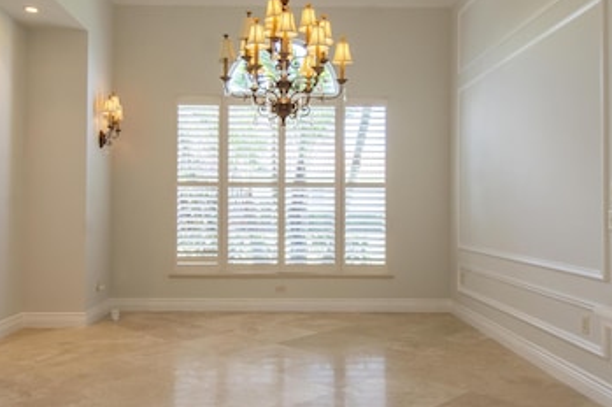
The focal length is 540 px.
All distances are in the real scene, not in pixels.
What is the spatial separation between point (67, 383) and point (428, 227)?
4128 millimetres

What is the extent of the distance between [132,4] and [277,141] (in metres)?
2.24

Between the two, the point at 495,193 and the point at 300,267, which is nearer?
the point at 495,193

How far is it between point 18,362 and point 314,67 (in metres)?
3.11

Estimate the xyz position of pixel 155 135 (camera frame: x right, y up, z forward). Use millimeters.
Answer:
(-1702, 762, 5997)

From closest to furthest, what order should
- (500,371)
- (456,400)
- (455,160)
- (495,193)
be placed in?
(456,400), (500,371), (495,193), (455,160)

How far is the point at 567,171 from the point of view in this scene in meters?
3.79

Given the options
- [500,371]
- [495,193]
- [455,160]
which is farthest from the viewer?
[455,160]

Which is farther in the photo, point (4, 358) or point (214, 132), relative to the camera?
point (214, 132)

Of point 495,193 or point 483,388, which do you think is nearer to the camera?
point 483,388

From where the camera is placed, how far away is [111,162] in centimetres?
592

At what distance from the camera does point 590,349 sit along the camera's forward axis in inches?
139

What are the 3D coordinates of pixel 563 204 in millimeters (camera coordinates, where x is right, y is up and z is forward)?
(1762, -3, 3840)

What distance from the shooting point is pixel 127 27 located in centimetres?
596

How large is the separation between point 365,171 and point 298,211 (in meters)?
0.89

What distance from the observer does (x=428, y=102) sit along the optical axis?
624 cm

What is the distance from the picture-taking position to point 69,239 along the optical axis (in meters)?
5.15

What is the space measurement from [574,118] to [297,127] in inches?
123

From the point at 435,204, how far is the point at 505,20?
220 cm

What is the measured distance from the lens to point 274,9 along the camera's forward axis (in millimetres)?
3628

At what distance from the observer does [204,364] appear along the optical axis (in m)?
4.04

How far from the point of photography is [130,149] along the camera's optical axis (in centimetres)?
597

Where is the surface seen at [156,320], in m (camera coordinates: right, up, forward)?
(-1.55, -1.20, 5.55)
